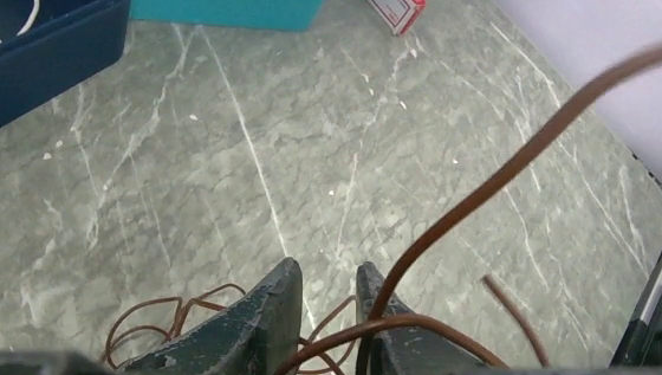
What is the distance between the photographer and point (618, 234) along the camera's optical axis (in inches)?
19.66

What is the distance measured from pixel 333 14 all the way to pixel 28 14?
24.5 cm

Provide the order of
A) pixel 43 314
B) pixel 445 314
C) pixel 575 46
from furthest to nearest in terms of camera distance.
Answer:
pixel 575 46, pixel 445 314, pixel 43 314

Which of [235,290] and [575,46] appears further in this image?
[575,46]

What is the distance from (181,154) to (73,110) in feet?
0.222

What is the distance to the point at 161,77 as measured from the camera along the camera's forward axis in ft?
1.175

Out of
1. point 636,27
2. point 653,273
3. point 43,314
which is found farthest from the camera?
point 636,27

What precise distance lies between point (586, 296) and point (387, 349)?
0.420 m

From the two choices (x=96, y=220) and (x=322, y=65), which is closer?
(x=96, y=220)

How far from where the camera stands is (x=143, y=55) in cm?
36.1

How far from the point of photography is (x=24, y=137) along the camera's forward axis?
0.971ft

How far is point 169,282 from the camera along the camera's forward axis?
290 millimetres

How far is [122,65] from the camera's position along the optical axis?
1.145 ft

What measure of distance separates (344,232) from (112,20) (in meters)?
0.197

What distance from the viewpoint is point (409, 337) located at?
0.088m

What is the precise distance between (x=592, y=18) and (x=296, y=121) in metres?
0.440

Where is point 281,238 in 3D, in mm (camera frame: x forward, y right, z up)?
(335, -32, -34)

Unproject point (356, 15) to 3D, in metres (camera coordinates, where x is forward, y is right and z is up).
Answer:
(0.488, 0.024, 0.161)

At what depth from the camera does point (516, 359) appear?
36.6cm

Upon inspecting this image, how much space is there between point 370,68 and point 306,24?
0.222 feet

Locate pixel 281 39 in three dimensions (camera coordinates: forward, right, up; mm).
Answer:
(428, -40, 121)

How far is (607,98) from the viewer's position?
0.640m
